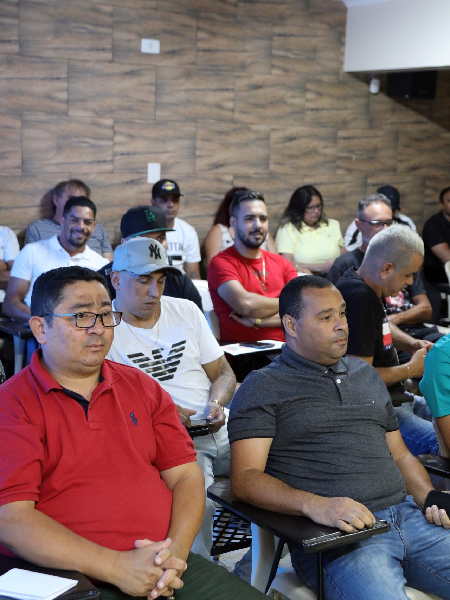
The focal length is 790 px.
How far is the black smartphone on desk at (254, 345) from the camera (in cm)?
367.1
